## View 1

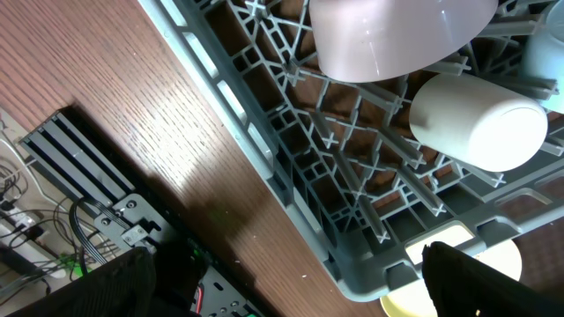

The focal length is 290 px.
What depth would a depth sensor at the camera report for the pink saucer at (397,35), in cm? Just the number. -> 15.6
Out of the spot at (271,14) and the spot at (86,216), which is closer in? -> spot at (271,14)
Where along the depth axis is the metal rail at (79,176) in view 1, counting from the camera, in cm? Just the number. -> 29.8
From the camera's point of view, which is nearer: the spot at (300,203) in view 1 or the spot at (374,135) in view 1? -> spot at (300,203) in view 1
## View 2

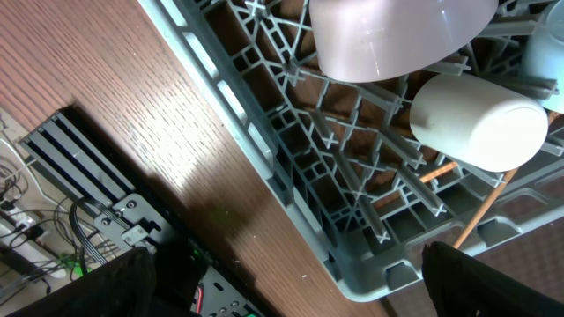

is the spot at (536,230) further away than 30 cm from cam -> Yep
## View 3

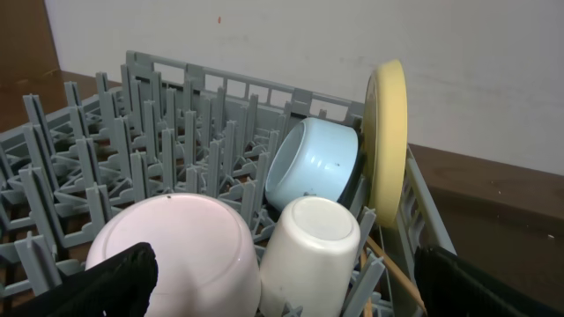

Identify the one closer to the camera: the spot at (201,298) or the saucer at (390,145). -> spot at (201,298)
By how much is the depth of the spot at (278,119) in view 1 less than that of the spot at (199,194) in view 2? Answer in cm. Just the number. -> 4.6
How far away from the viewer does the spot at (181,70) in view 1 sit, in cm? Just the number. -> 28.1
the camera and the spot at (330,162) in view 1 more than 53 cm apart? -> Nope
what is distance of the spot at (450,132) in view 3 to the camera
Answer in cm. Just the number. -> 59.5
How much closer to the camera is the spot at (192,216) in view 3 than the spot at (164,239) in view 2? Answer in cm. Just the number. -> 12.4
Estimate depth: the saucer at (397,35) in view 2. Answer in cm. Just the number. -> 15.5
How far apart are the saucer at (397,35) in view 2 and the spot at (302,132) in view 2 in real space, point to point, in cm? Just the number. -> 15.4
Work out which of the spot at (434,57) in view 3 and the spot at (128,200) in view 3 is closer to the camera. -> spot at (128,200) in view 3
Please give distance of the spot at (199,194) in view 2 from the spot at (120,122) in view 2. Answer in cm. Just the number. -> 11.4
